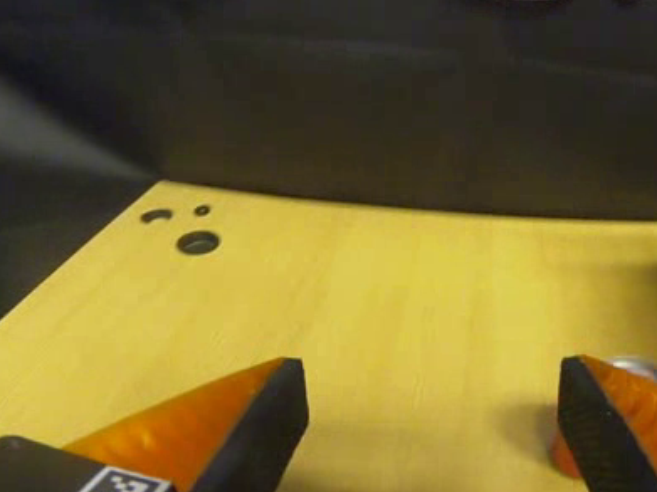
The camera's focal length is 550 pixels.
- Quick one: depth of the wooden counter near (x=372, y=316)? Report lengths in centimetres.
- 51.4 centimetres.
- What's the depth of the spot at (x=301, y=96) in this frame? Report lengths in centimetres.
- 53.9 centimetres.
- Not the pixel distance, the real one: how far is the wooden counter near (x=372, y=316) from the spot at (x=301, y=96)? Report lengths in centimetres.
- 26.2 centimetres.
